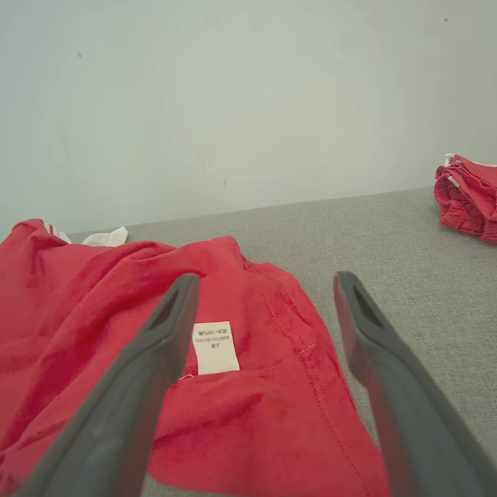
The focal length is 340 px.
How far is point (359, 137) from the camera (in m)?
0.593
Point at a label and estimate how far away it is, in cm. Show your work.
Position in the image: (214, 347)
Opposite edges: (210, 322), (219, 373)
Span in pixels = sqrt((219 - 210)^2 + (373 - 322)^2) = 52 px
Real span ≈ 3.2 cm
Depth = focal length * real span / span in pixels = 340 * 3.2 / 52 = 20.9 cm
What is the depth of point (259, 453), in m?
0.161
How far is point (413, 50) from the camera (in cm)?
52.2
